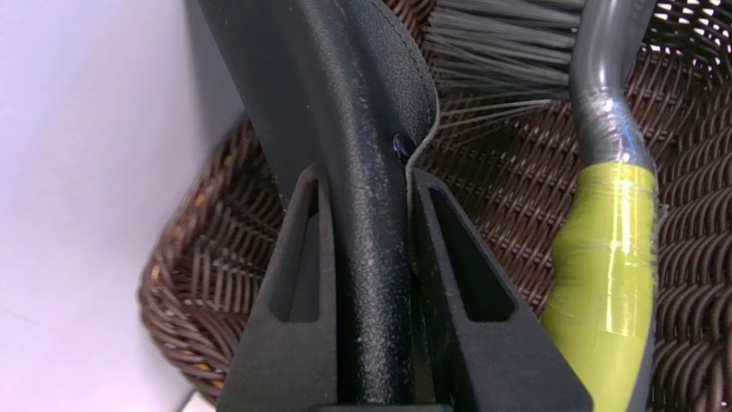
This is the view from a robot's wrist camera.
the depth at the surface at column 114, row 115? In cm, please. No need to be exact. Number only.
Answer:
17
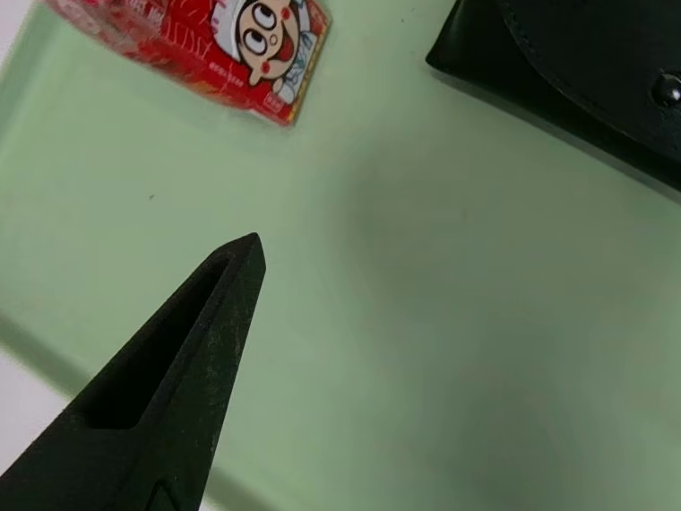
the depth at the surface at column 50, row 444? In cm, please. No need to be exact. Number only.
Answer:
7
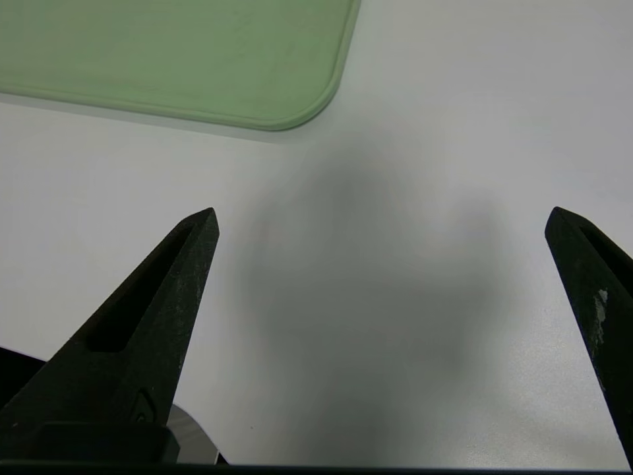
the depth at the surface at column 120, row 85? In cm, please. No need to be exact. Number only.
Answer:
26
